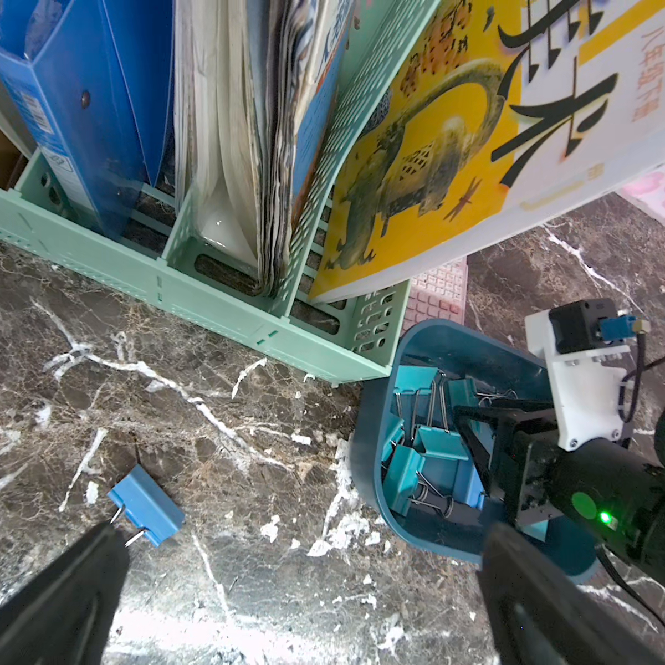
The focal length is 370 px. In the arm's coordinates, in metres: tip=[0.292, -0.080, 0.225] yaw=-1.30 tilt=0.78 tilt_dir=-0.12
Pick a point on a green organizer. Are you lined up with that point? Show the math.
Green organizer: at (262, 322)
Spot straight below the gripper: (203, 465)
Offset right in the image ~ 0.023 m
Offset up in the image ~ 0.089 m
Image right, in the arm's axes = (cos(yaw), sin(yaw)) = (cos(-1.30), sin(-1.30)) = (0.267, -0.964)
Image up, in the arm's axes = (-sin(yaw), cos(yaw)) = (0.964, 0.267)
Move = offset right * image right + offset up * image up = 0.023 * (0.267, -0.964) + 0.089 * (0.964, 0.267) = (0.092, 0.002) m
Target = tip + move = (0.292, -0.080) + (0.092, 0.002) = (0.384, -0.078) m
Distance to move = sqrt(0.092**2 + 0.002**2) = 0.092 m
Lined up (within 0.02 m)? 0.092 >= 0.02, so no
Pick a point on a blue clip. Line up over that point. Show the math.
Blue clip: at (152, 511)
Spot straight below the gripper: (203, 465)
Offset right in the image ~ -0.035 m
Offset up in the image ~ -0.026 m
Image right, in the arm's axes = (cos(yaw), sin(yaw)) = (cos(-1.30), sin(-1.30)) = (0.267, -0.964)
Image up, in the arm's axes = (-sin(yaw), cos(yaw)) = (0.964, 0.267)
Move = offset right * image right + offset up * image up = -0.035 * (0.267, -0.964) + (-0.026) * (0.964, 0.267) = (-0.034, 0.027) m
Target = tip + move = (0.292, -0.080) + (-0.034, 0.027) = (0.258, -0.053) m
Distance to move = sqrt((-0.034)**2 + 0.027**2) = 0.043 m
Lined up already (within 0.02 m)? 0.043 >= 0.02, so no
